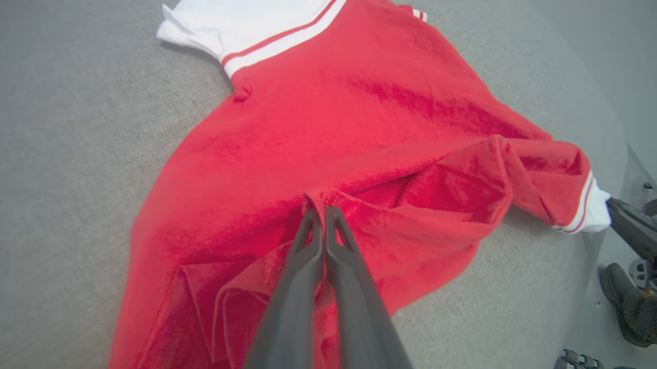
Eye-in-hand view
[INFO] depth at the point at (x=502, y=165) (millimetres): 139
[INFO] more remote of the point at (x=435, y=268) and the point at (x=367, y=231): point at (x=435, y=268)
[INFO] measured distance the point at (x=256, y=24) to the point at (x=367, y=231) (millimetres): 144
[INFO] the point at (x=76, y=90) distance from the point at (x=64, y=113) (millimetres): 15
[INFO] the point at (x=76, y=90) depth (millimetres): 127
